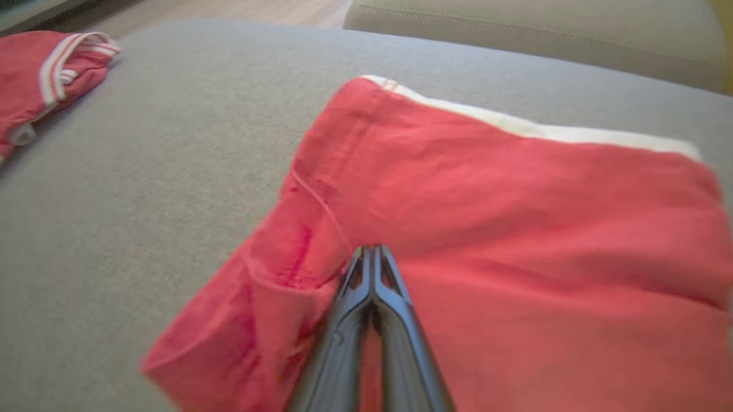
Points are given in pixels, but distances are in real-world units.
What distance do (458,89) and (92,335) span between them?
0.817 feet

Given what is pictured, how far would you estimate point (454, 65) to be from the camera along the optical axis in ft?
0.707

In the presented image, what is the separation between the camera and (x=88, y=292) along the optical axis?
5.33 inches

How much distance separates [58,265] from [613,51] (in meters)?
0.568

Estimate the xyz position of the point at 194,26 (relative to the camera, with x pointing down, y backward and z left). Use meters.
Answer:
(-0.246, -0.331, 0.209)

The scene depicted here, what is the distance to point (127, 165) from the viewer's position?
0.181m

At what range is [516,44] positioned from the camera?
37.4 centimetres

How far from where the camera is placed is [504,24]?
0.371 metres

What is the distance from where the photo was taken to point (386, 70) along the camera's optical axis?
0.218 m

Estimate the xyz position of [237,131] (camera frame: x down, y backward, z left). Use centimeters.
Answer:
(-6.5, -18.7, 8.6)

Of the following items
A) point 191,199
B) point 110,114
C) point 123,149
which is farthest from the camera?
point 110,114

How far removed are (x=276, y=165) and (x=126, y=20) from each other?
2.176 m

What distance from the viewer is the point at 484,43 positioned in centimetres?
38.9

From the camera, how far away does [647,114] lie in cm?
16.8

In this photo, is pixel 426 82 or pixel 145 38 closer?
pixel 426 82

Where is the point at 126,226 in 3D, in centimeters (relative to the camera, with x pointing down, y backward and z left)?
(-0.1, -15.3, 13.4)

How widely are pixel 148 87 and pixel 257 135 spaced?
0.482ft

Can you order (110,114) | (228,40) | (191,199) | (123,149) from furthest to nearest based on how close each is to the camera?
(228,40)
(110,114)
(123,149)
(191,199)

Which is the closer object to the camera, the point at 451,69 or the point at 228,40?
the point at 451,69

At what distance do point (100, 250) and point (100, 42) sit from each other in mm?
279

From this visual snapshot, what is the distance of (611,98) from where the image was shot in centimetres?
17.9

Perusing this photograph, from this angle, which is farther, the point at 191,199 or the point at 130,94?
the point at 130,94

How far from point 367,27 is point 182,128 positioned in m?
0.380
